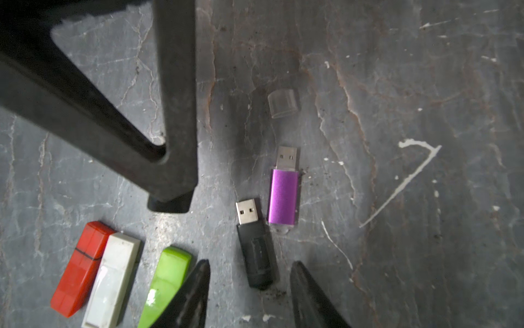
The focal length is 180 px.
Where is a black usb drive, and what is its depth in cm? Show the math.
Position in the image: (250, 229)
Edges: (241, 247), (267, 242)
Apparent size = sqrt((267 - 241)^2 + (247 - 242)^2) = 26 px
Physical size: about 1.6 cm
Distance = focal length * physical size / apparent size = 180 * 1.6 / 26 = 11.1 cm
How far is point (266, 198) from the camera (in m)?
0.121
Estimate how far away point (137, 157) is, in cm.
6.0
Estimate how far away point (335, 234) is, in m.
0.117
